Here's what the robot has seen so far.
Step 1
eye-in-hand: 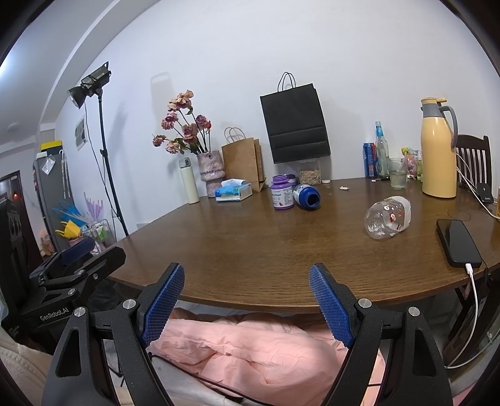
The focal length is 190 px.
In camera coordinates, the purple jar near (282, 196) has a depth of 0.549 m.
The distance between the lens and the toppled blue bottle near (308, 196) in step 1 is 0.483 m.
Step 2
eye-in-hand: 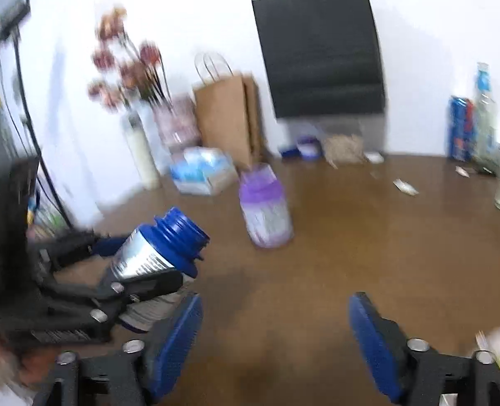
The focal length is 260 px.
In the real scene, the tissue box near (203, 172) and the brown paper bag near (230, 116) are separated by 0.191 m, point to point.
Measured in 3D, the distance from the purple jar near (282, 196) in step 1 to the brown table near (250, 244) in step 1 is 0.212 m.
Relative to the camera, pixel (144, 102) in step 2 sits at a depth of 0.719 m.
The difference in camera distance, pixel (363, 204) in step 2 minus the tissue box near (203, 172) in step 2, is -0.173 m.
